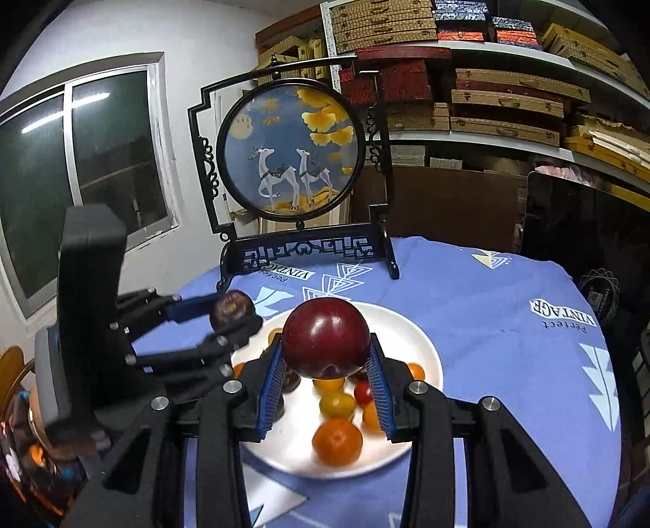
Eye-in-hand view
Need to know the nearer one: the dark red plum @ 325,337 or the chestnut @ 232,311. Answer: the dark red plum
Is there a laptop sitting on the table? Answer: No, there isn't.
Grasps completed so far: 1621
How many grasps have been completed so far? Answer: So far, 1621 grasps have been completed.
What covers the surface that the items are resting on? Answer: A blue patterned tablecloth
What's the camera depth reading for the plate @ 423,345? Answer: 11.2 in
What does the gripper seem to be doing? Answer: It seems to be picking up or placing a shiny dark red round item above a plate of small fruit.
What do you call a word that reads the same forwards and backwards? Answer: A palindrome
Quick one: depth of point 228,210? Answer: 57.2 in
